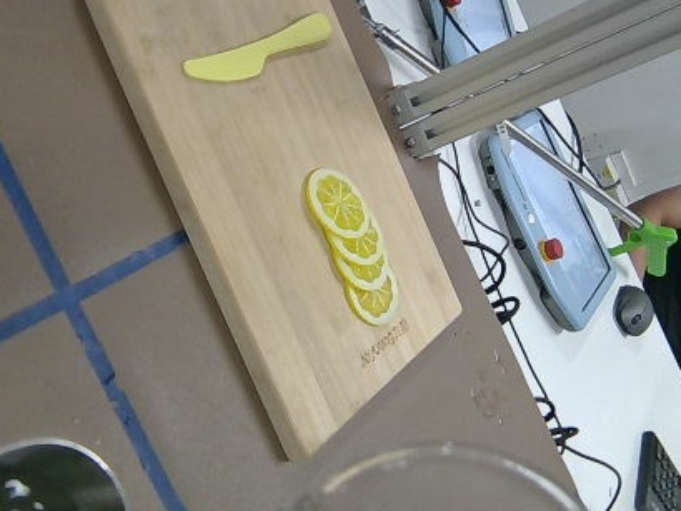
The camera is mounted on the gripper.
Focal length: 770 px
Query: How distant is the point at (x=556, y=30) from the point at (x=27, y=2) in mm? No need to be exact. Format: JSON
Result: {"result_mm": 381}
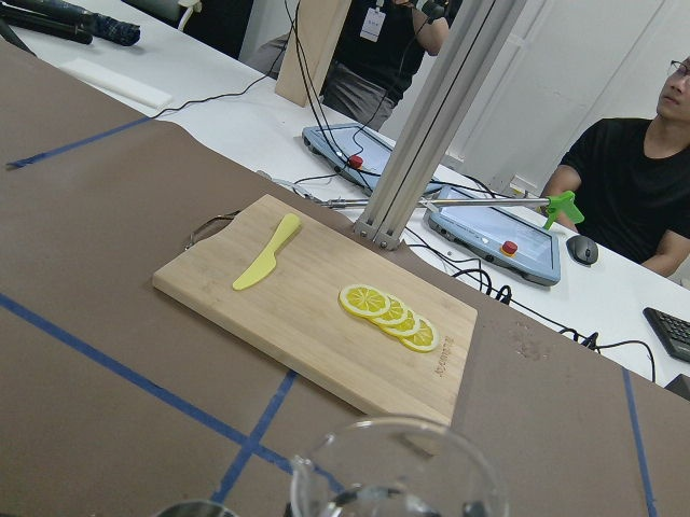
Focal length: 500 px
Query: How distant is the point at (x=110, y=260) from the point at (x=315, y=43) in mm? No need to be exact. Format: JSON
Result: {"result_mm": 908}
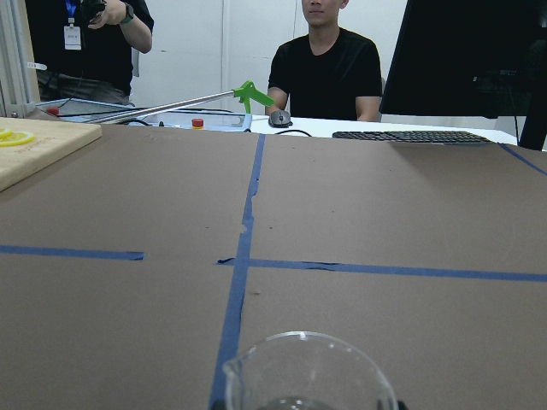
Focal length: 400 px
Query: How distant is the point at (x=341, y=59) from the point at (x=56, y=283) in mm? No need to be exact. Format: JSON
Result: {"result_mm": 1502}
